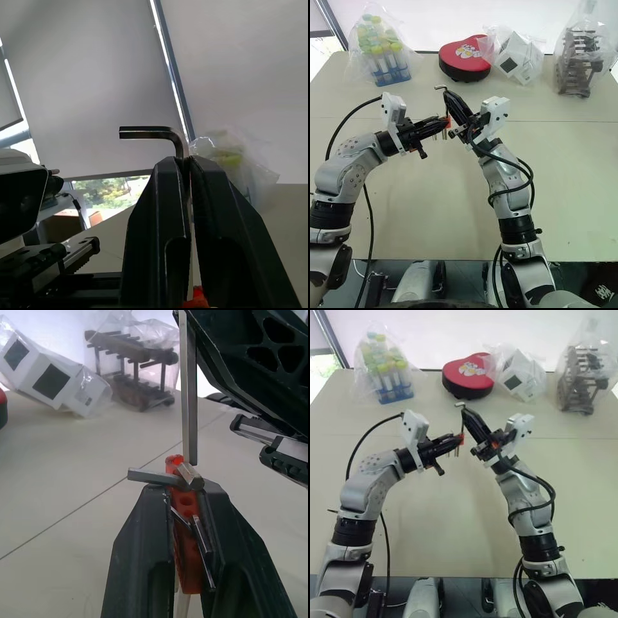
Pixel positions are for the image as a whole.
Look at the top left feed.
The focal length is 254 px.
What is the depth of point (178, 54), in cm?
83.6
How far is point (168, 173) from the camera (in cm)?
7.9
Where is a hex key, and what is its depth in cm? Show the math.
Pixel: (147, 133)
Edge pixels: (125, 126), (188, 146)
Size in pixels = sqrt((188 - 125)^2 + (146 - 126)^2) = 66 px
True size ≈ 3.0 cm
Depth = focal length * true size / size in pixels = 254 * 3.0 / 66 = 11.5 cm
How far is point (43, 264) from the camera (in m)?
0.12
